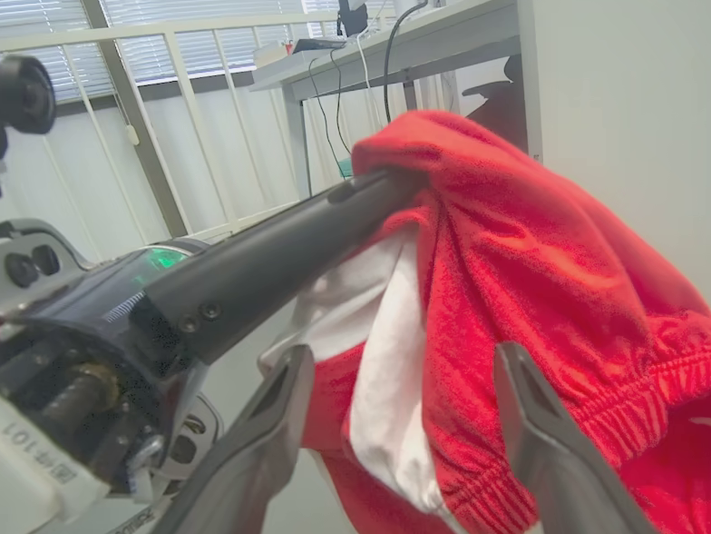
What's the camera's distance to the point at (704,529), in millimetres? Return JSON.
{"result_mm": 121}
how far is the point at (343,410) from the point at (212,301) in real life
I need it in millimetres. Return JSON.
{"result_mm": 51}
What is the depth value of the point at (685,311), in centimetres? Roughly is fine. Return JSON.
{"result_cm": 14}
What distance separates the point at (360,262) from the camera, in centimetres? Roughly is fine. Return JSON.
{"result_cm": 13}
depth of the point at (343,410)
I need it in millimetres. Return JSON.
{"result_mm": 133}
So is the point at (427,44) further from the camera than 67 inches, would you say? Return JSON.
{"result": false}
